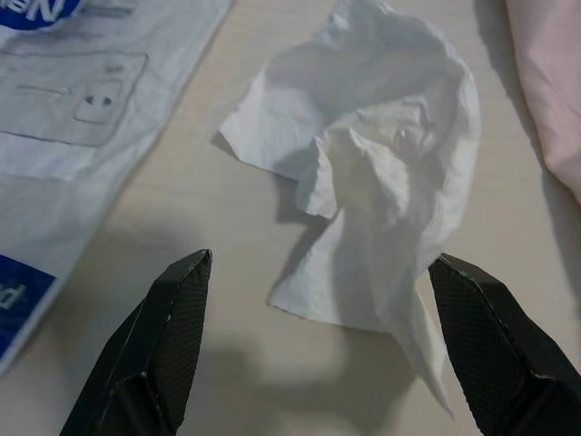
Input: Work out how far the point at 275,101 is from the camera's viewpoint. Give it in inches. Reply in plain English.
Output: The distance between the lens and the point at 275,101 is 6.5 in.
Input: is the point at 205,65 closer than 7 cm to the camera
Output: No
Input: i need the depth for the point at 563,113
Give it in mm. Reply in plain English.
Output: The point at 563,113 is at a depth of 156 mm.
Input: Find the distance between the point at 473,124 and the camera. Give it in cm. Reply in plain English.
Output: The point at 473,124 lies at roughly 9.7 cm from the camera.
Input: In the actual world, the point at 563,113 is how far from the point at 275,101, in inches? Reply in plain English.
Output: The point at 275,101 lies at a distance from the point at 563,113 of about 4.8 in.
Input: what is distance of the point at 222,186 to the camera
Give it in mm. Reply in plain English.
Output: Seen from the camera, the point at 222,186 lies at a depth of 150 mm.
